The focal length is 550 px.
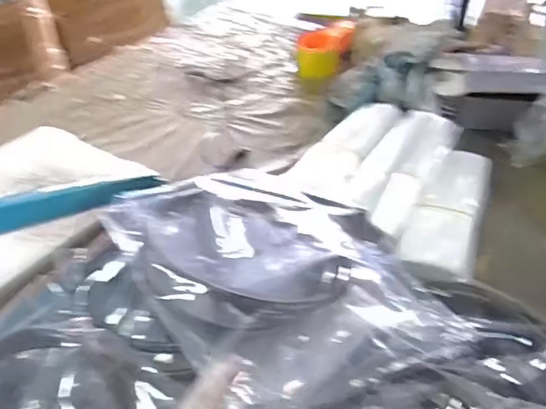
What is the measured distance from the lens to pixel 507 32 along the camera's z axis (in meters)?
1.88

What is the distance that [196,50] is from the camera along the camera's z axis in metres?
1.39

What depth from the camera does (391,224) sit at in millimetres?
744

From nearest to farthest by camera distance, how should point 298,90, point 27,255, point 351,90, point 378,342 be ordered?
point 378,342 < point 27,255 < point 351,90 < point 298,90

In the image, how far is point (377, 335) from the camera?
1.750 ft

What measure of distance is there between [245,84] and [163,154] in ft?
1.02

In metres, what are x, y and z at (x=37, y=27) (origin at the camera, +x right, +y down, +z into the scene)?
(-0.853, -0.638, 2.044)

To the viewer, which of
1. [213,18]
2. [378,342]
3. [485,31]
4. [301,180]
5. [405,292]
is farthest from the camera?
[485,31]

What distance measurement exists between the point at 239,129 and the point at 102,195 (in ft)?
1.57

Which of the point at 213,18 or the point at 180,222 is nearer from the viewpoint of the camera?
the point at 180,222

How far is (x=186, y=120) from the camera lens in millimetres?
1121

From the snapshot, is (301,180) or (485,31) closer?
(301,180)

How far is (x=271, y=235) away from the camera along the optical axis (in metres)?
0.61

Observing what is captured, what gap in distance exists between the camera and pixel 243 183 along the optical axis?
0.69 m

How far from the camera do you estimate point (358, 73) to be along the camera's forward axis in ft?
3.53

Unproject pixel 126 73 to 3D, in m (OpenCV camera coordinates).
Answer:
(-0.341, -0.306, 1.310)

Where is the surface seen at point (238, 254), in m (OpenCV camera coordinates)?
(-0.036, 0.053, 0.577)

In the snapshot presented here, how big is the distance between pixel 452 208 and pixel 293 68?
0.65 m

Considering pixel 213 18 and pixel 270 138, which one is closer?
pixel 270 138

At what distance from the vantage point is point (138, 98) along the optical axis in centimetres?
120.4

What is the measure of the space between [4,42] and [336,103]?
1416 millimetres

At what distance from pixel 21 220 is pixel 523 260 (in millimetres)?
744

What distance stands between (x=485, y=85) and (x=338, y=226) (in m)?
0.46
